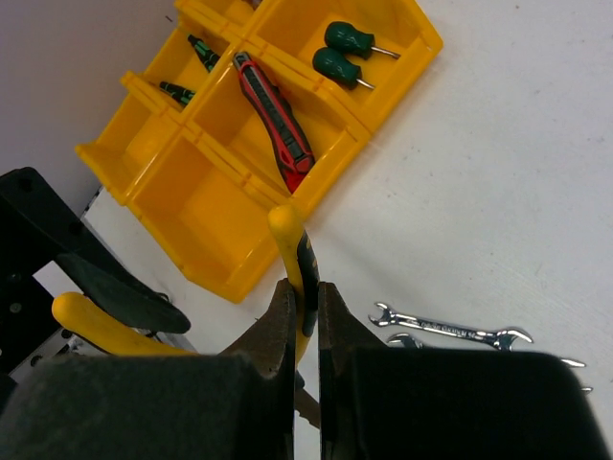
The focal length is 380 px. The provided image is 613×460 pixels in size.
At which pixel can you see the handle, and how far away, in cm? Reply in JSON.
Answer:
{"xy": [303, 267], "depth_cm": 13.1}

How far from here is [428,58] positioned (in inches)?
15.31

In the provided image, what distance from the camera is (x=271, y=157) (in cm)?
47.0

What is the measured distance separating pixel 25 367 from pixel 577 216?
0.43 m

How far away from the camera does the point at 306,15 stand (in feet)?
1.49

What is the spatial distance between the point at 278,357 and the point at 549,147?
38.4 centimetres

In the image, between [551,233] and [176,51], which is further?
[176,51]

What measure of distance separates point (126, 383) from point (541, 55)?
46.8 centimetres

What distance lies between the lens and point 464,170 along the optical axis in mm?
385

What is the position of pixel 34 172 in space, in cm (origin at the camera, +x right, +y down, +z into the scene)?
(-14.5, -3.1, 19.6)

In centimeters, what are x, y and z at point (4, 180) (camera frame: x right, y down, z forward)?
(-15.2, -2.6, 18.5)

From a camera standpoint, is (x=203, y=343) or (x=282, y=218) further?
(x=203, y=343)

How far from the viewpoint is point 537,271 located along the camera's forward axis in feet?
1.13

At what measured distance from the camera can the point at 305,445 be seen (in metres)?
0.39

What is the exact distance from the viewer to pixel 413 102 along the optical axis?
1.374 feet

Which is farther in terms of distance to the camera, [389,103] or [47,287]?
[47,287]

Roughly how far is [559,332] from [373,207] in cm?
20.8

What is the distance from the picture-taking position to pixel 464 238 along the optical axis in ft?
1.22
